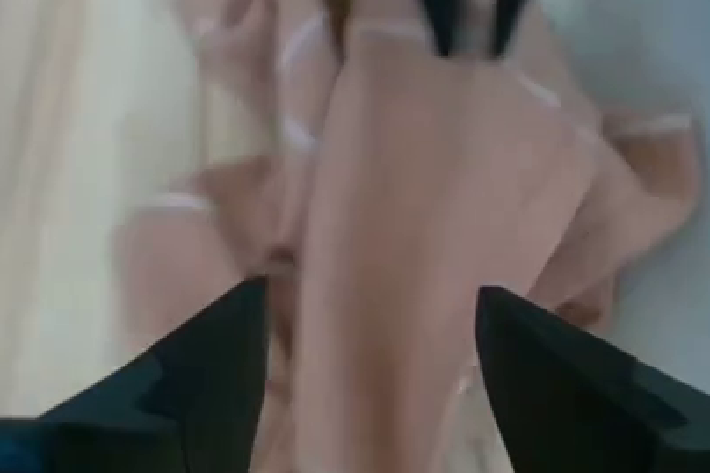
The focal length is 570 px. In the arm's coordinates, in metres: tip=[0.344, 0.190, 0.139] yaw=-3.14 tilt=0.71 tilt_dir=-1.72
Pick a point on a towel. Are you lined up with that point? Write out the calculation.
Towel: pixel (410, 189)
Where the gripper would land if lowered straight down: (313, 353)
Error right in the picture ~ 0.033 m
Error up in the picture ~ 0.059 m
Picture right, in the arm's axes = (cos(yaw), sin(yaw)) = (cos(-3.14), sin(-3.14)) = (-1.000, -0.002)
Picture up, in the arm's axes = (-sin(yaw), cos(yaw)) = (0.002, -1.000)
Move = error right * picture right + error up * picture up = 0.033 * (-1.000, -0.002) + 0.059 * (0.002, -1.000) = (-0.033, -0.059) m
Target = tip + move = (0.344, 0.190) + (-0.033, -0.059) = (0.311, 0.131) m
Length of the move = sqrt((-0.033)**2 + (-0.059)**2) = 0.068 m
Lined up (within 0.02 m)? 0.068 >= 0.02, so no
